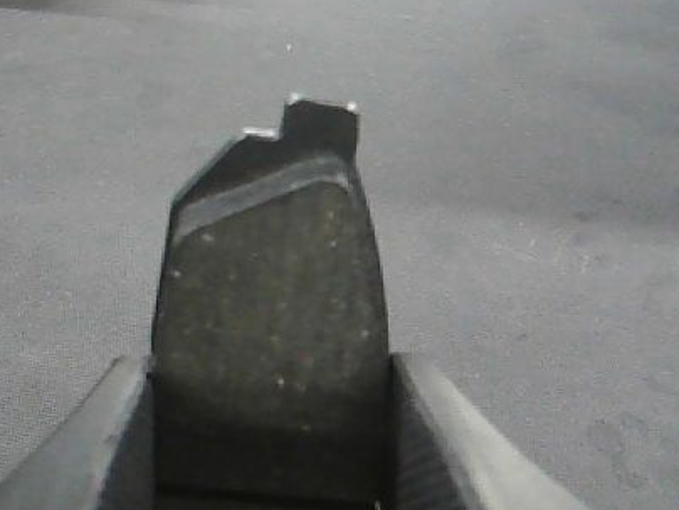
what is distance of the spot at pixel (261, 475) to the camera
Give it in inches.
approx. 4.8 in
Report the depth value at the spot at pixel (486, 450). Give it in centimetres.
approx. 9.9 cm
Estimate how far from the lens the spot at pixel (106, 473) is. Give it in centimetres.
approx. 9.0 cm
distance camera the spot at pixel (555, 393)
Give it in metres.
approx. 0.494 m
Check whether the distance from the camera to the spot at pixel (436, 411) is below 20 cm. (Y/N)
Y
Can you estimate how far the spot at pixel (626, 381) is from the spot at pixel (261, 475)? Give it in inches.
approx. 16.7 in
